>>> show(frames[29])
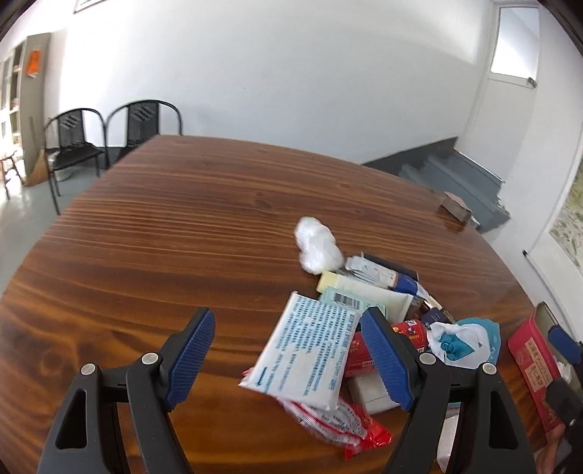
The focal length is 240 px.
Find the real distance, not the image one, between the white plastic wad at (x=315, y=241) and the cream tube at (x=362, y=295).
3.0 inches

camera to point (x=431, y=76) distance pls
53.2 inches

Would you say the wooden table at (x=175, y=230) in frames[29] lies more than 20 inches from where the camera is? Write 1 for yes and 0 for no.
0

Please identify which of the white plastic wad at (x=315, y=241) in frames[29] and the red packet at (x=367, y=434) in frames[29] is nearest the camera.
the red packet

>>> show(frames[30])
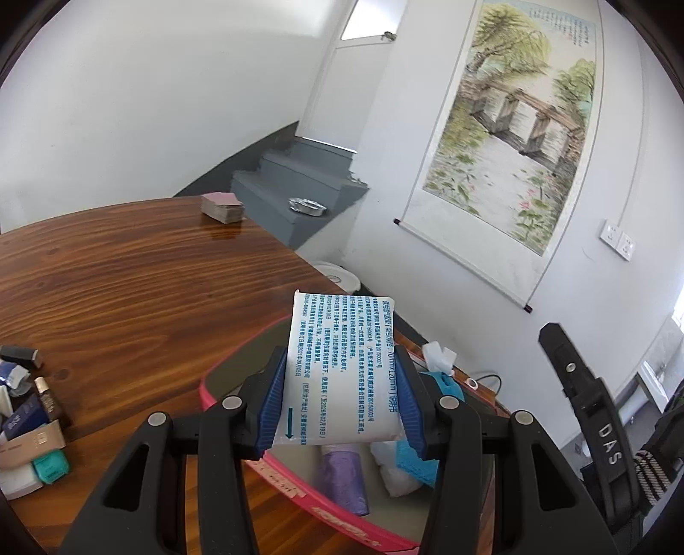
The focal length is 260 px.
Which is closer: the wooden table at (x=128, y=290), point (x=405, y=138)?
the wooden table at (x=128, y=290)

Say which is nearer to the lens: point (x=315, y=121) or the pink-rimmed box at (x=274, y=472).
the pink-rimmed box at (x=274, y=472)

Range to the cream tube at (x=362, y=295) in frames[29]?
8.4 inches

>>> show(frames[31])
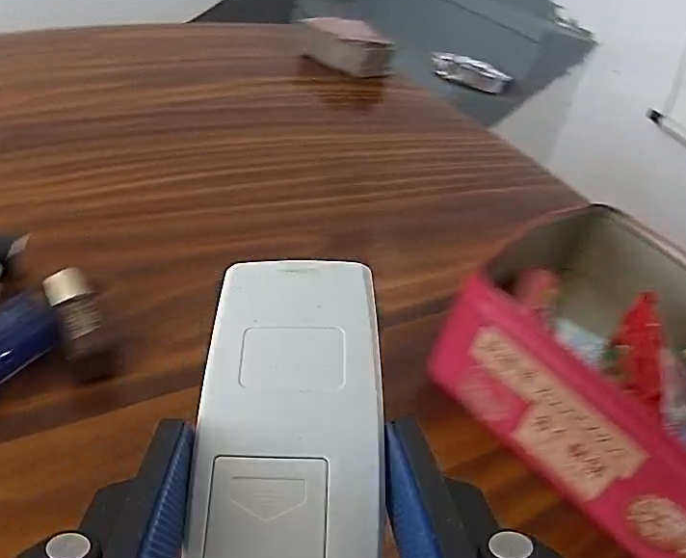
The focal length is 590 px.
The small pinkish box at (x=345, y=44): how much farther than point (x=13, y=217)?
12.8 inches

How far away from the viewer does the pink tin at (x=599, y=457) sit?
8.9 inches

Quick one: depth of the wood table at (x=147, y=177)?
15.0 inches

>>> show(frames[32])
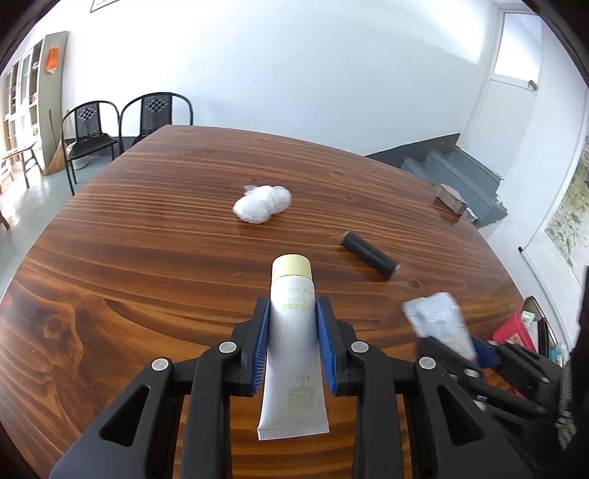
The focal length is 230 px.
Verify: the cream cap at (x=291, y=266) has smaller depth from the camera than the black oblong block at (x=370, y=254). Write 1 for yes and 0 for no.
1

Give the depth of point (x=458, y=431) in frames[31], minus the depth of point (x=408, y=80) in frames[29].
-45.2 inches

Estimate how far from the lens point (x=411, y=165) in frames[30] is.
46.6 inches

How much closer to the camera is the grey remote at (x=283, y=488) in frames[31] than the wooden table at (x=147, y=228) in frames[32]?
5.2 inches

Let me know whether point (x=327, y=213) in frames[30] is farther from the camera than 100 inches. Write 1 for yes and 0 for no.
0

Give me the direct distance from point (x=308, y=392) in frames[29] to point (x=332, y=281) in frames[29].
4.9 inches

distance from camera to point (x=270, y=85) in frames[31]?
22.6 inches

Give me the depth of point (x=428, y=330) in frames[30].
50.4 inches

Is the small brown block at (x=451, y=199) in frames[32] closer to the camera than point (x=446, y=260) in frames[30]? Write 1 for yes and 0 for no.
1

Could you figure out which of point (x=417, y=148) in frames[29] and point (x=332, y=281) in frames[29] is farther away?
point (x=417, y=148) in frames[29]

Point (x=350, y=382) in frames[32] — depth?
2.6 inches

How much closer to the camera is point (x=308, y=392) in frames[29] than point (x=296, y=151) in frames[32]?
16.9 inches

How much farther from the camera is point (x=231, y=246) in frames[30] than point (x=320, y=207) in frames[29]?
3.2 inches

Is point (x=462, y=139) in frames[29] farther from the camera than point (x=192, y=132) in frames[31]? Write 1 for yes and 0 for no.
1

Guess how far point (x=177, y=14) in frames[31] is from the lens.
69.6 inches

